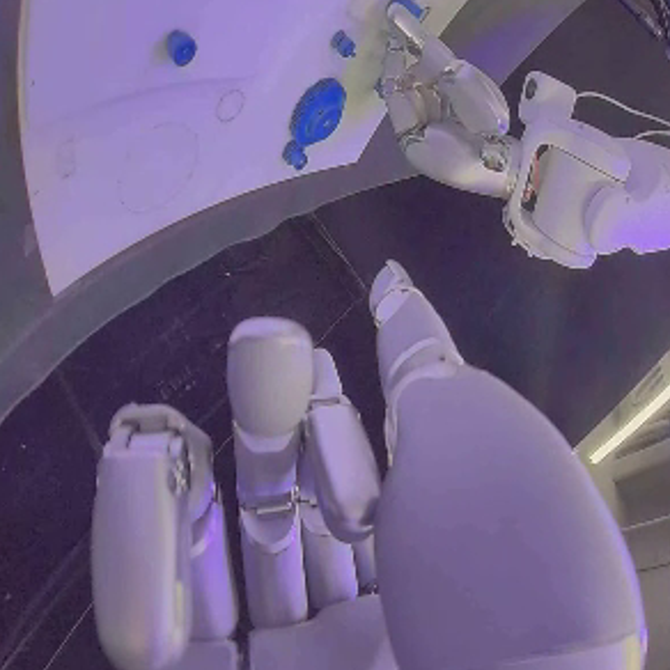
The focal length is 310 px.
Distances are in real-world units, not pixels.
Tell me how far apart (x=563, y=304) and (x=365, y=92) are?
3.204 feet

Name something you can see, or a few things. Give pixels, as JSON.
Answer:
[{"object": "board", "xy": [145, 154]}]

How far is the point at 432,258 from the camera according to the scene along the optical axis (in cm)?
101.7

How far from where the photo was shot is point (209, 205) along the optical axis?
0.929 ft

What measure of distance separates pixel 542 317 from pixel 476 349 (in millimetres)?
268

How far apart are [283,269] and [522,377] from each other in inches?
35.21

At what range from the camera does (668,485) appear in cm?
150.0

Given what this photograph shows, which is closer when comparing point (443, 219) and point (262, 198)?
point (262, 198)

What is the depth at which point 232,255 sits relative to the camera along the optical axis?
32.25 inches

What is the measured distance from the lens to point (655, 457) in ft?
5.823

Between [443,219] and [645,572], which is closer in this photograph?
[443,219]

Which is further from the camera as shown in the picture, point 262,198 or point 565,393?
point 565,393

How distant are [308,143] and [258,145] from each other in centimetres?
5.1

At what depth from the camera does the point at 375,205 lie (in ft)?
3.363

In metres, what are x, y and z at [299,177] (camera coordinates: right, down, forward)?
(-0.048, -0.155, 0.376)

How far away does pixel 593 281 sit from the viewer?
855 millimetres

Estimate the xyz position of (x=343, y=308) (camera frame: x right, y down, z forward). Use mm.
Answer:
(24, -64, 951)

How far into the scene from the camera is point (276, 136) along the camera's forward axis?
283mm
